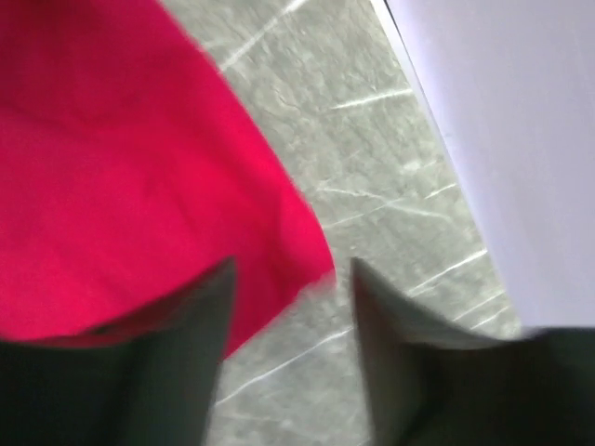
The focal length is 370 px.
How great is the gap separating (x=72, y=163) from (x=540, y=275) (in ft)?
1.071

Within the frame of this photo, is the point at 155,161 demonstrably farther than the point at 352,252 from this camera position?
No

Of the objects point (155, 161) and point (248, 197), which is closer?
point (155, 161)

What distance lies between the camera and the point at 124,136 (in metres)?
0.185

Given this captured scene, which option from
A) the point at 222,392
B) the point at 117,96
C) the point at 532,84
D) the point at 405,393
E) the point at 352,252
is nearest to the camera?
the point at 405,393

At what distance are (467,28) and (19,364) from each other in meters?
0.249

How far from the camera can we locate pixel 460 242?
11.61 inches

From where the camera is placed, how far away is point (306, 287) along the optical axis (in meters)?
0.244

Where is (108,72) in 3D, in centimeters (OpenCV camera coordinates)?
(-9.6, -7.3, 17.8)

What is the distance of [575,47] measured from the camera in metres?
0.173

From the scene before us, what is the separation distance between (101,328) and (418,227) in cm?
23.8

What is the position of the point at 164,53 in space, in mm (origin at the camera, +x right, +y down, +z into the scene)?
(-73, -87, 188)

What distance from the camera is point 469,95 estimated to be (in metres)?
0.239

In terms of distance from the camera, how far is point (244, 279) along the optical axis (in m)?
0.222

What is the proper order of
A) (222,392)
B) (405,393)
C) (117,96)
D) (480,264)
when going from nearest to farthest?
(405,393) < (117,96) < (222,392) < (480,264)

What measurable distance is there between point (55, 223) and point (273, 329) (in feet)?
0.451

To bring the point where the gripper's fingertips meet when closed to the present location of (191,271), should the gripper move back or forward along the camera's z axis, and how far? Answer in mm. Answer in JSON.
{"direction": "forward", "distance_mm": 57}

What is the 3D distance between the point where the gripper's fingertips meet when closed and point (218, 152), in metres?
0.087

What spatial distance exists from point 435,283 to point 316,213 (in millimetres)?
120

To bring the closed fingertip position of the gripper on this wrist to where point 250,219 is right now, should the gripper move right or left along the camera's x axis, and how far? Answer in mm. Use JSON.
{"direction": "left", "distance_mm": 26}

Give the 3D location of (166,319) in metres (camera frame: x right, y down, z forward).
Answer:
(-0.031, 0.022, 0.083)

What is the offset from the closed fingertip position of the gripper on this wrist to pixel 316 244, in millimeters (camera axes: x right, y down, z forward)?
(13, -3, 91)

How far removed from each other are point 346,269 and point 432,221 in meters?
0.082

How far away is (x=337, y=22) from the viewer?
23.3cm

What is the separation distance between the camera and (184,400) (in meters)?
0.083

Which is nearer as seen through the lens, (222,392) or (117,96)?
(117,96)

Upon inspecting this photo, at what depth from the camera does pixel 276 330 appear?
23.9cm
